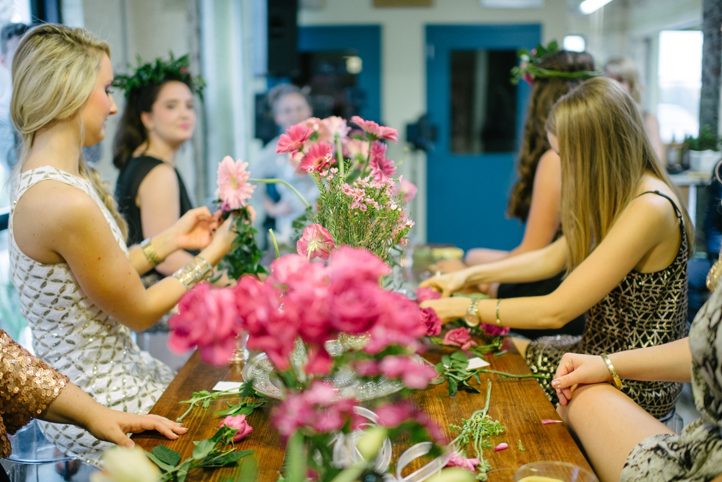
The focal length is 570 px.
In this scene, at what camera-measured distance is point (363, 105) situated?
5.88 metres

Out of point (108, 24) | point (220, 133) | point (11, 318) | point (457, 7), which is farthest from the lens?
point (457, 7)

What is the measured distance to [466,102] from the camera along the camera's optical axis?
5.89 meters

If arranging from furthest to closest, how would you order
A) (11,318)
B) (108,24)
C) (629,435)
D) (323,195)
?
(108,24), (11,318), (323,195), (629,435)

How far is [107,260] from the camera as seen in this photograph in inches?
54.2

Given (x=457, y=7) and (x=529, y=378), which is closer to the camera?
(x=529, y=378)

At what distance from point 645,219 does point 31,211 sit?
1521mm

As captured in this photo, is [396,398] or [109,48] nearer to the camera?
[396,398]

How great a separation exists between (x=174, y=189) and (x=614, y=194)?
1.76 meters

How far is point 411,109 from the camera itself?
586 centimetres

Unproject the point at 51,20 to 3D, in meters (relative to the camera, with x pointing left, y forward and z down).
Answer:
(1.59, 2.94, -1.13)

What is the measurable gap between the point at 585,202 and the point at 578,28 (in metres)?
5.58

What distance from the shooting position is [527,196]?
273 cm

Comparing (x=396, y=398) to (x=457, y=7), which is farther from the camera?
(x=457, y=7)

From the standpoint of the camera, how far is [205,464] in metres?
1.00

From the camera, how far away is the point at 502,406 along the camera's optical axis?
3.98 feet

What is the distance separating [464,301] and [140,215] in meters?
1.57

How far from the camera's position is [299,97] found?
4.50 metres

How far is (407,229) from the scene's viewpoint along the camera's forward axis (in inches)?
51.3

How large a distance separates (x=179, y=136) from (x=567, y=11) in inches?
178

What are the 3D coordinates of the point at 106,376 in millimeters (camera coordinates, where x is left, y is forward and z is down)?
(666, 1493, 355)

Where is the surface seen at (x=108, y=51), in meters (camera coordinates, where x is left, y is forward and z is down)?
(0.71, 1.61, -0.53)

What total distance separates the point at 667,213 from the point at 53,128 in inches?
63.2
